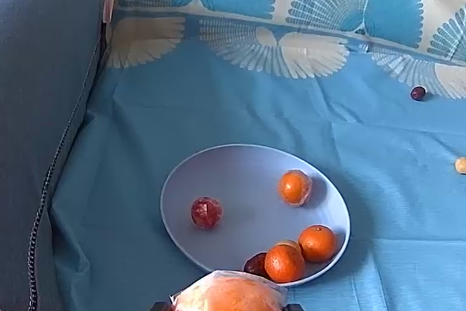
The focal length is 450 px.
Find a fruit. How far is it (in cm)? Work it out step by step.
Location: (318, 241)
Opposite edges: (299, 243), (337, 243)
Size in pixels = 337 - 299 = 38 px
True size ~ 3.8 cm
Depth = focal length * true size / size in pixels = 450 * 3.8 / 38 = 45.0 cm
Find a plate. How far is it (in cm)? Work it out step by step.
Location: (241, 176)
Opposite edges: (161, 194), (349, 230)
Size in pixels = sqrt((349 - 161)**2 + (230 - 194)**2) = 191 px
True size ~ 20.0 cm
Depth = focal length * true size / size in pixels = 450 * 20.0 / 191 = 47.1 cm
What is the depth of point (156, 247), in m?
0.44
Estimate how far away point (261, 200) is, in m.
0.50
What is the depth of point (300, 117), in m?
0.63
